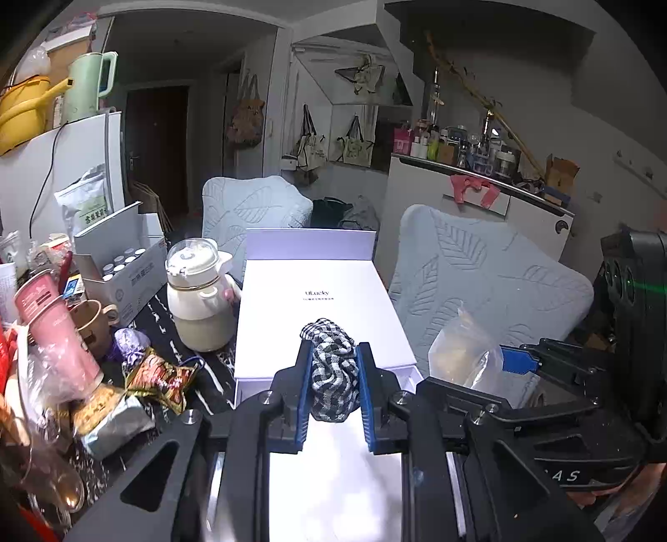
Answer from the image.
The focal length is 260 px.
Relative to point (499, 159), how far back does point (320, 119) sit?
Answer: Approximately 624 millimetres
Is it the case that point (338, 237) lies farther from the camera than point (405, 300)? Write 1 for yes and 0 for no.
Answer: 0
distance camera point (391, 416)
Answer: Approximately 74 millimetres
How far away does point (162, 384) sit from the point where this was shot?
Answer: Approximately 248 millimetres
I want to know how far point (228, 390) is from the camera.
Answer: Approximately 303 millimetres
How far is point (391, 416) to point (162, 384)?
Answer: Approximately 301 millimetres
